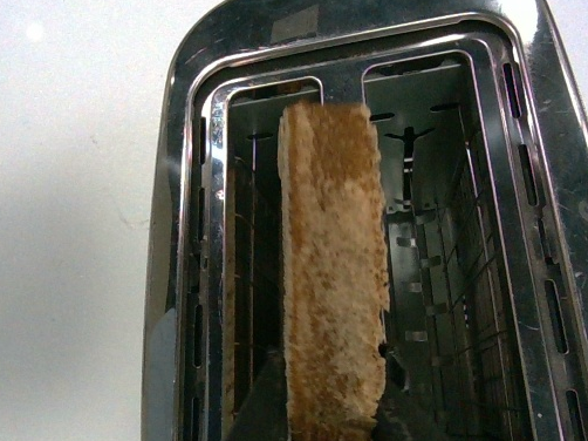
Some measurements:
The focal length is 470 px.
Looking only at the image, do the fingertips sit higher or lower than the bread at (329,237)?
lower
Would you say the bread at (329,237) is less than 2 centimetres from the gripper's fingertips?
no
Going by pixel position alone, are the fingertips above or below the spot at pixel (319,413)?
above
